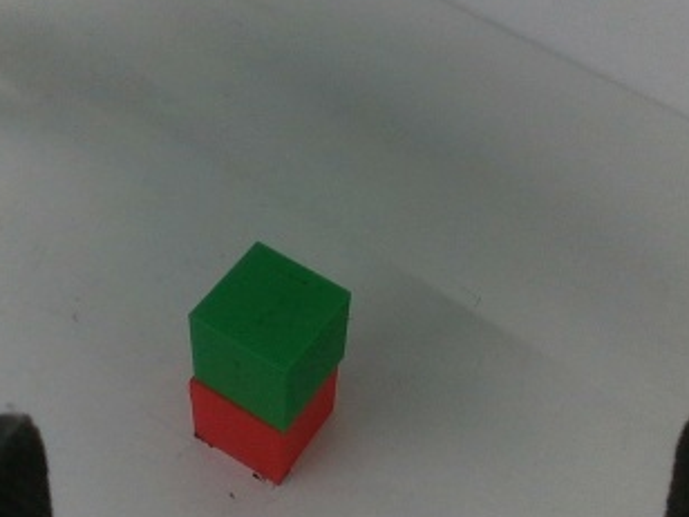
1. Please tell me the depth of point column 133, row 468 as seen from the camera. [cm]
Its depth is about 47.5 centimetres.
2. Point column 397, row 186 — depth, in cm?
It's roughly 59.4 centimetres from the lens.
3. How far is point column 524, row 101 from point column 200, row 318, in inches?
I'd say 12.3 inches.
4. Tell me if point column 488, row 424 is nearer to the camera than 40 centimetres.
no
